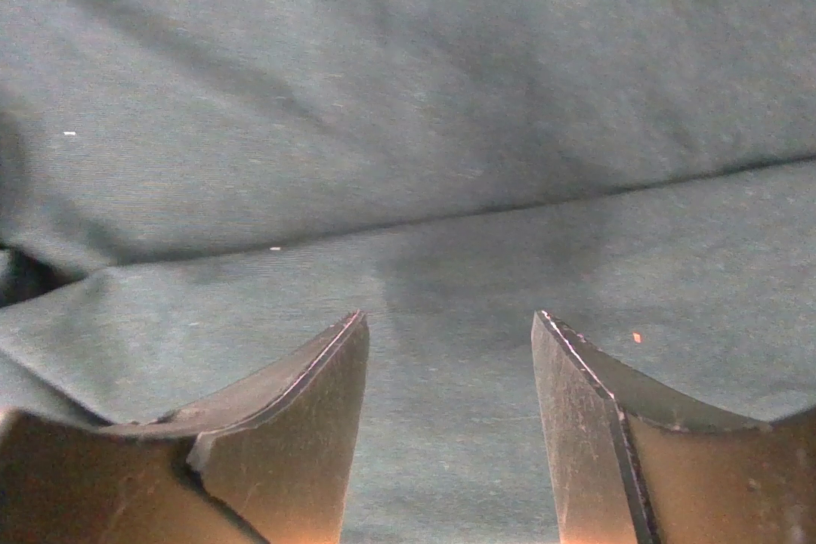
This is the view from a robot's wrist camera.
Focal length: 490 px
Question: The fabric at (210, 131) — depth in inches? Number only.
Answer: 6.8

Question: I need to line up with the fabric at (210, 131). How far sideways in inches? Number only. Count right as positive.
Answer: -3.4

